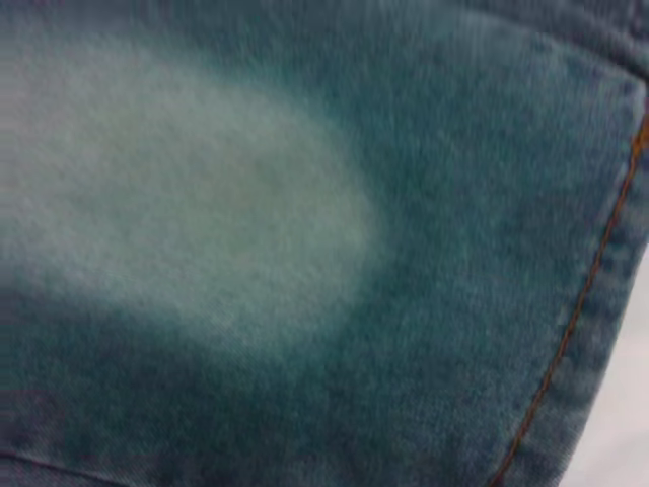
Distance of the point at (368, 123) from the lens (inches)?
Around 8.3 in

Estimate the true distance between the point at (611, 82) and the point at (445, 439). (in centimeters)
Around 12.4 cm

